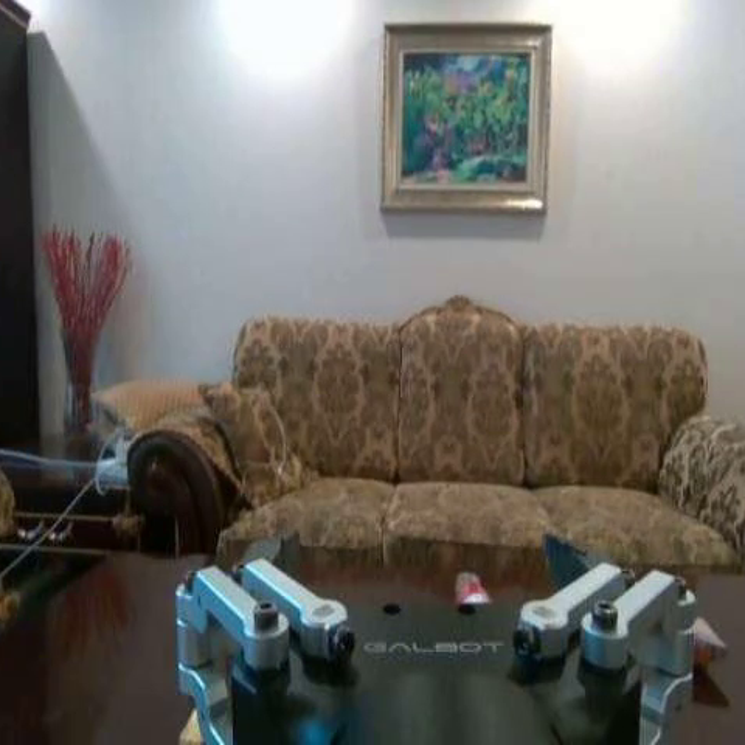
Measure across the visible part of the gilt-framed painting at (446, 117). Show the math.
Real size: about 79.8 cm
Edge pixels: (382, 117), (550, 118)
Apparent size = sqrt((550 - 382)^2 + (118 - 117)^2) = 168 px
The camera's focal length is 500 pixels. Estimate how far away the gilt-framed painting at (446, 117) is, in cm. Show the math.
Depth = focal length * real size / apparent size = 500 * 79.8 / 168 = 237.5 cm
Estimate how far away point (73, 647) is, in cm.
84.2
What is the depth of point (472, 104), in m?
2.410
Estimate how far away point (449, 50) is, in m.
2.387
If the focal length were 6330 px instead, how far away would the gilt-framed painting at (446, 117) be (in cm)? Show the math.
Depth = focal length * real size / apparent size = 6330 * 79.8 / 168 = 3006.8 cm
